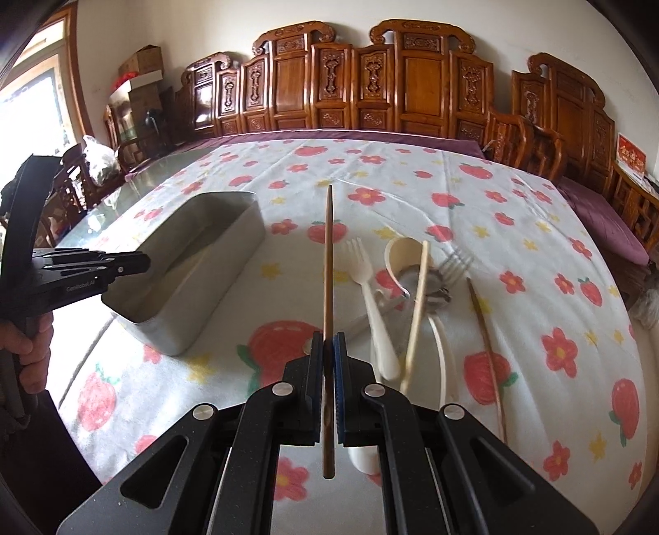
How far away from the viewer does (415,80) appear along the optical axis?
87.8cm

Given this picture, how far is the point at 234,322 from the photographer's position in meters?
0.225

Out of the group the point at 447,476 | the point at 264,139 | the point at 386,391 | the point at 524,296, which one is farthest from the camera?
the point at 264,139

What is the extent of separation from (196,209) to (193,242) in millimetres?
49

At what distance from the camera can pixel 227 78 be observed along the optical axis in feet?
3.810

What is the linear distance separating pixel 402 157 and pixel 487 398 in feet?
1.622

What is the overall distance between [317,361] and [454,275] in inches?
8.04

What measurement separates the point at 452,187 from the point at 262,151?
0.477m

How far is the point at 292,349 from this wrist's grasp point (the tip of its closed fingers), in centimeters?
8.3

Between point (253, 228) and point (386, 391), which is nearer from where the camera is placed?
point (386, 391)

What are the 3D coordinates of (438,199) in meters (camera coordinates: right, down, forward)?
(0.171, -0.122, 0.355)

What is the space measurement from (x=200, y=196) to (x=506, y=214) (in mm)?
466

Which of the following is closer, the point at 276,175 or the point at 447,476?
the point at 447,476

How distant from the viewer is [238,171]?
50.5cm

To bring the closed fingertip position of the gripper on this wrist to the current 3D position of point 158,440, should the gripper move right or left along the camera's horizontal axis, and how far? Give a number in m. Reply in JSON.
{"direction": "left", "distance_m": 0.049}

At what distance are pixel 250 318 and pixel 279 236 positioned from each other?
0.412 feet

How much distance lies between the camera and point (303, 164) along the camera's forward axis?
490 millimetres

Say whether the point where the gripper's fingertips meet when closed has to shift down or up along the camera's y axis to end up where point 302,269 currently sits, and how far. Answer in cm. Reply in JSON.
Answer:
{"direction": "up", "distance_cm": 4.5}

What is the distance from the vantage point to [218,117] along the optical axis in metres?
1.329

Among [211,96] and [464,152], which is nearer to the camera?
[464,152]

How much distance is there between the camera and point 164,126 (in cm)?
133.7

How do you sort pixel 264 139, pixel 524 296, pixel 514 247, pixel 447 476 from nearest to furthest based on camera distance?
pixel 447 476 → pixel 524 296 → pixel 514 247 → pixel 264 139

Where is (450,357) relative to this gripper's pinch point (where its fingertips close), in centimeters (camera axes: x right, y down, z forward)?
(9.2, 2.5, 4.2)

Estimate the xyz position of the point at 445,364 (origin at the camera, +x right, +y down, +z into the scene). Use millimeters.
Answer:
(86, 64, 165)

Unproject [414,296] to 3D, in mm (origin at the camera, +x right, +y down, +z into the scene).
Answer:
(73, 16, 208)

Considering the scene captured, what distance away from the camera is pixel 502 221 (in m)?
0.310

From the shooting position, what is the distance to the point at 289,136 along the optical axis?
3.553 ft
